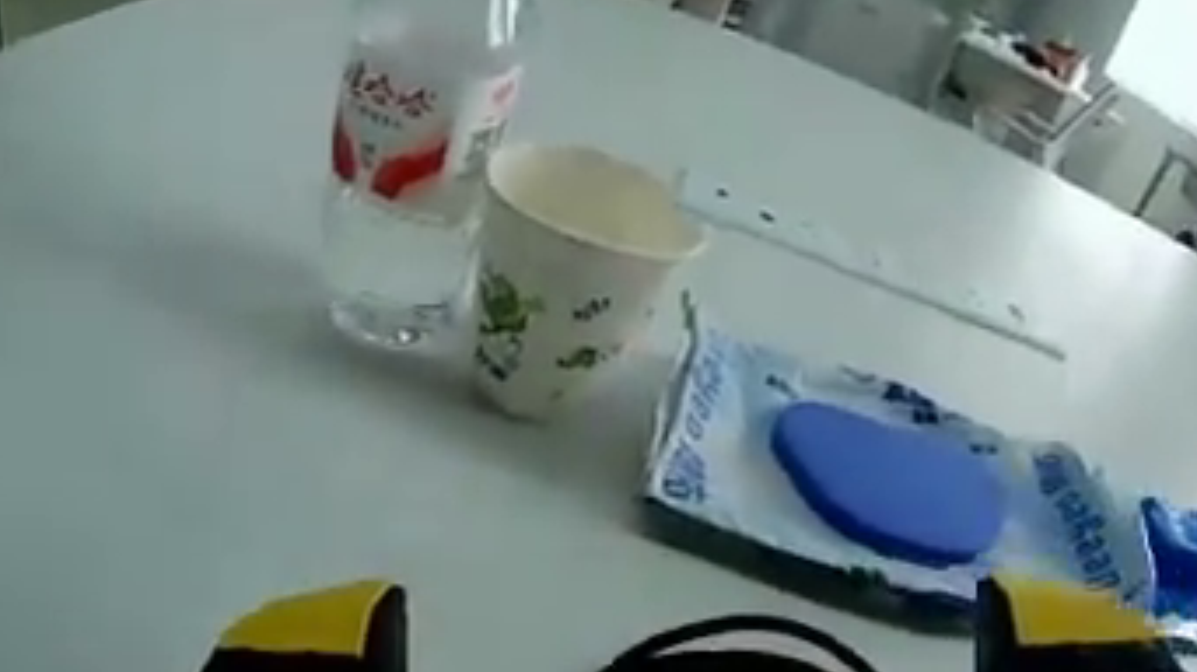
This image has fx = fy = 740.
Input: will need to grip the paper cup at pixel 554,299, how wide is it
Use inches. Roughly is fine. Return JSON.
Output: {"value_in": 2}
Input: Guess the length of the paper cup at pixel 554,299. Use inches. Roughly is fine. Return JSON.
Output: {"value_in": 3}
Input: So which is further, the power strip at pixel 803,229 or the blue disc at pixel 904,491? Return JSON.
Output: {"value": "power strip"}
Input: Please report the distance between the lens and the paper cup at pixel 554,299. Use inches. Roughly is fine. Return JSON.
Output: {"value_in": 9}
